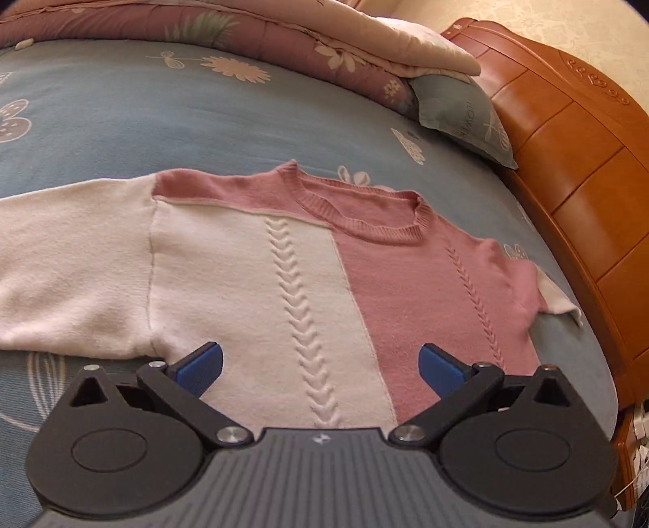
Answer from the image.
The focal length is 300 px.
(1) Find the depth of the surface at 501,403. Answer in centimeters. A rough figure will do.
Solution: ~8 centimeters
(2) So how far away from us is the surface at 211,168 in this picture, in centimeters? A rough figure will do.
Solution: ~28 centimeters
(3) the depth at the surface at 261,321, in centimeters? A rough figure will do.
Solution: ~20 centimeters
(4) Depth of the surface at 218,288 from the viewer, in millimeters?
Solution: ~202 millimeters
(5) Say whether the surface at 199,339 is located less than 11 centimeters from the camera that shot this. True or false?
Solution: false
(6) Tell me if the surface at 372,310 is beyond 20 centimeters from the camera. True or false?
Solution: true
